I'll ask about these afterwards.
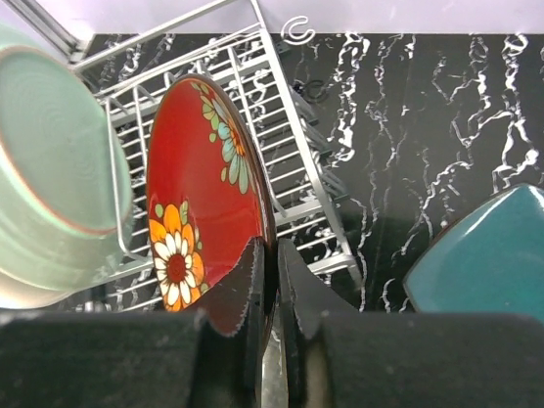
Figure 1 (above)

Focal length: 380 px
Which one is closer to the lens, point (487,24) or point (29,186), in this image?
point (29,186)

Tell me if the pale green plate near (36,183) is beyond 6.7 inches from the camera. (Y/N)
Y

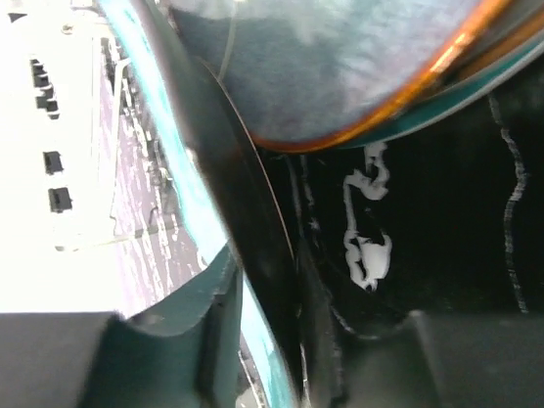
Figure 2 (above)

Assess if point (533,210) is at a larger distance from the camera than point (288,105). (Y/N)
N

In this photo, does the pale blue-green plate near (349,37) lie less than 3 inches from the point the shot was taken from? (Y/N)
N

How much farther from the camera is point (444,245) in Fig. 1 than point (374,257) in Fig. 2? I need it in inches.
9.6 inches

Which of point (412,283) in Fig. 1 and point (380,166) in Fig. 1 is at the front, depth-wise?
point (412,283) in Fig. 1

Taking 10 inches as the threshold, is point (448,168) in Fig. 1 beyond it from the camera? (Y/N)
Y

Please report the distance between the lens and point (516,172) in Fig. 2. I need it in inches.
3.8 inches

